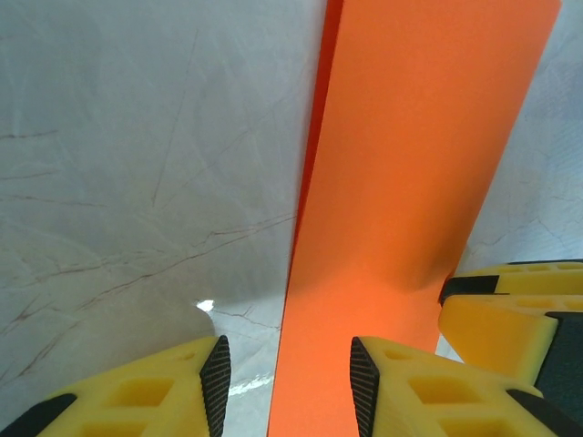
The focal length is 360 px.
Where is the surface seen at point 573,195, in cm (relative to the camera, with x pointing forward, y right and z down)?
(23.5, 19.1, -1.6)

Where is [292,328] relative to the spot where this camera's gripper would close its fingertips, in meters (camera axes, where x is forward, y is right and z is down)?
(0.019, 0.001, -0.001)

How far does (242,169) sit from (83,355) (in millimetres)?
53

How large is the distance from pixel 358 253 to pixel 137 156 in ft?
0.25

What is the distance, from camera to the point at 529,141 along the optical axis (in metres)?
0.17

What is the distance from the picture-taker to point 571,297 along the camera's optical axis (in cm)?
12.0

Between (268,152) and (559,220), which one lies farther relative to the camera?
(559,220)

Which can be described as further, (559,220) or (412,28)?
(559,220)

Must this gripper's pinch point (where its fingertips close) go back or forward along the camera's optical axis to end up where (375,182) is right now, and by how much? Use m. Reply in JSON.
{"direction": "forward", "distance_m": 0.020}

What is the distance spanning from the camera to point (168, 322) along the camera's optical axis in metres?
0.09

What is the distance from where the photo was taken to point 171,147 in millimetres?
72

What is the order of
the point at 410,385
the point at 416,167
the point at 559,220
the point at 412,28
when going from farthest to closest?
the point at 559,220
the point at 416,167
the point at 412,28
the point at 410,385

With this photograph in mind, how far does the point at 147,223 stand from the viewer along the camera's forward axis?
0.07m

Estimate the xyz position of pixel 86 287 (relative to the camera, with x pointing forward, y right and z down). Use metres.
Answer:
(0.071, -0.040, 0.014)

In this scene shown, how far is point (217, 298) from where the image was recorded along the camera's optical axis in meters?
0.09

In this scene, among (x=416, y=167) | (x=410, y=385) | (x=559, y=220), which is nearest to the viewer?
(x=410, y=385)

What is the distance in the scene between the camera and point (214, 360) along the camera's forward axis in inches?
3.07

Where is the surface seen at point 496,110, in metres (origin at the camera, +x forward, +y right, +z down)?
(0.142, 0.084, -0.044)

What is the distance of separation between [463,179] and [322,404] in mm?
105

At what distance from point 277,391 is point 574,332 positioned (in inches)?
3.53

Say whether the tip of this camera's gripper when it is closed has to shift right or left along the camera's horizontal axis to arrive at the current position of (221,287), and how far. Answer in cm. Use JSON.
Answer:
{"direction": "left", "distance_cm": 1.7}

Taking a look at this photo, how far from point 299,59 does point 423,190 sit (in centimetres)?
7.1

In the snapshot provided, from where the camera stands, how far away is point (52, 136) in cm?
6.0

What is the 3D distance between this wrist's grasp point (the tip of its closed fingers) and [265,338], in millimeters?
15

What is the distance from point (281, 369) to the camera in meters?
0.11
